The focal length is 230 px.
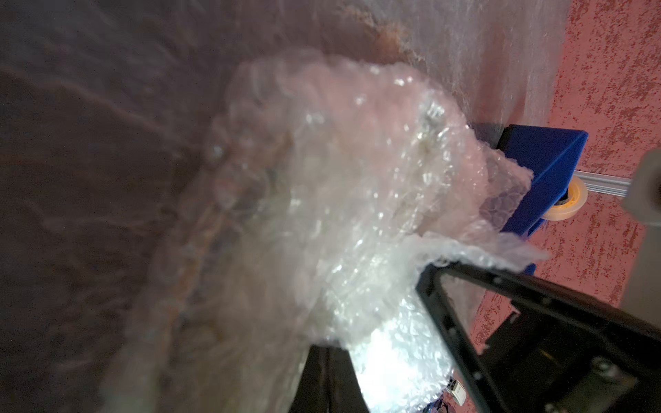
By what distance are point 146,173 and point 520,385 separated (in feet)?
0.471

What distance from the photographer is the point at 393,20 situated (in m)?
0.088

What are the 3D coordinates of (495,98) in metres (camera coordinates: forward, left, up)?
(0.211, -0.153, 0.091)

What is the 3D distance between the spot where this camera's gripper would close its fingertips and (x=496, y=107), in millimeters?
243

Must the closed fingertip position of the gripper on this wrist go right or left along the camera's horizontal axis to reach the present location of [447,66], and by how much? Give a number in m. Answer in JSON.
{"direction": "right", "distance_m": 0.066}

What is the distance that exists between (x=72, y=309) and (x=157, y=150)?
35mm

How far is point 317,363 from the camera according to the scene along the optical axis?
73 mm

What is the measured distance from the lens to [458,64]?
138 millimetres

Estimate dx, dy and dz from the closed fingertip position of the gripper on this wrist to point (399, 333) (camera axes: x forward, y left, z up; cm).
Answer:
(1.3, -3.3, -0.6)

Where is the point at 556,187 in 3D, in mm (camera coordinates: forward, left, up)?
(224, -221, 15)

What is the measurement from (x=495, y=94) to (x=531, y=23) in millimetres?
87

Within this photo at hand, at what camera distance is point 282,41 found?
0.061 meters

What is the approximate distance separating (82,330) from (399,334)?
109mm

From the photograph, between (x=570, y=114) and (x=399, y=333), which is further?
(x=570, y=114)

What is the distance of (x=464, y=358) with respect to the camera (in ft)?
0.302

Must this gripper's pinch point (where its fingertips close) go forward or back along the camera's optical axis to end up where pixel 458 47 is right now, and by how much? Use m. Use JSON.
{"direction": "forward", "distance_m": 0.037}

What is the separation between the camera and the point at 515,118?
0.949 ft

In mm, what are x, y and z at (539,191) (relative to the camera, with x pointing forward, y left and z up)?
(229, -210, 12)

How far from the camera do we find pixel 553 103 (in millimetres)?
495

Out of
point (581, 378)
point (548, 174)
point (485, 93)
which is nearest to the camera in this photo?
point (581, 378)

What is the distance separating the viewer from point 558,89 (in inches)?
18.26

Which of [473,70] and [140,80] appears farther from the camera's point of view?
[473,70]

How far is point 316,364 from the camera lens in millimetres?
72

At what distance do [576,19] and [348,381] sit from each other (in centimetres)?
57.4

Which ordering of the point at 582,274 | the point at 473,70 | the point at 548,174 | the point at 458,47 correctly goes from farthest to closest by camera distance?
the point at 582,274 > the point at 548,174 > the point at 473,70 > the point at 458,47

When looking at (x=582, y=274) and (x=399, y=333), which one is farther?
(x=582, y=274)

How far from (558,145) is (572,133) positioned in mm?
15
